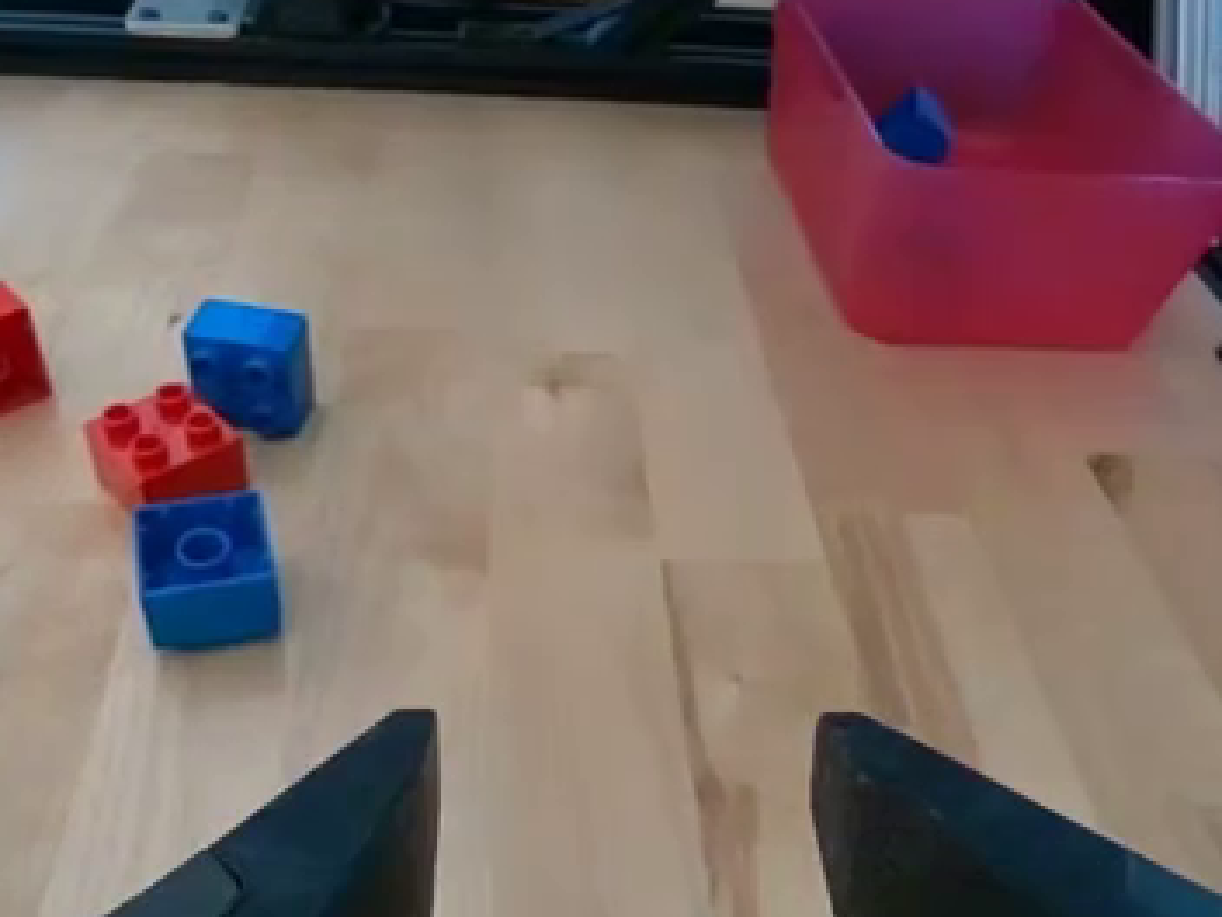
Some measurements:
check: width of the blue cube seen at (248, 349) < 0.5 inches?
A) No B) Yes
A) No
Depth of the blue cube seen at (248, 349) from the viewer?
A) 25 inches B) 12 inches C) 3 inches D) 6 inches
B) 12 inches
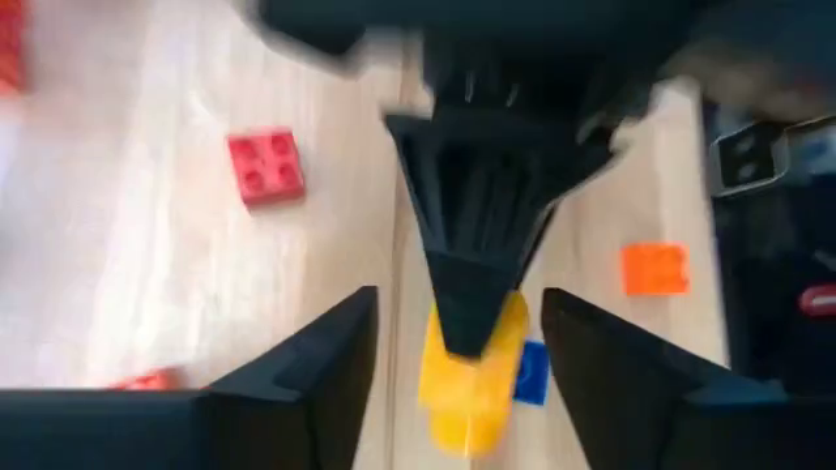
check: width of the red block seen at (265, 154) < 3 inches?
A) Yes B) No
A) Yes
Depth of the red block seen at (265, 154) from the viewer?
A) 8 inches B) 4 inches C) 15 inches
A) 8 inches
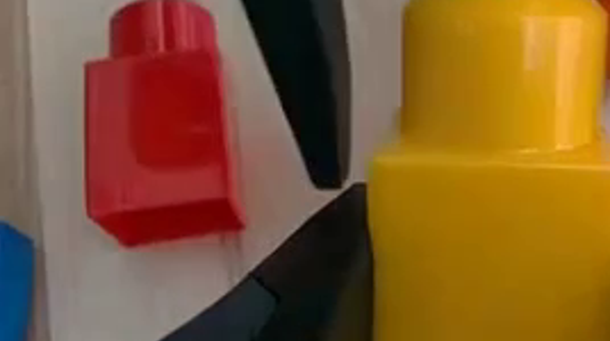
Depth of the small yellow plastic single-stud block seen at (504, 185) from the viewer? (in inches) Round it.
3 inches
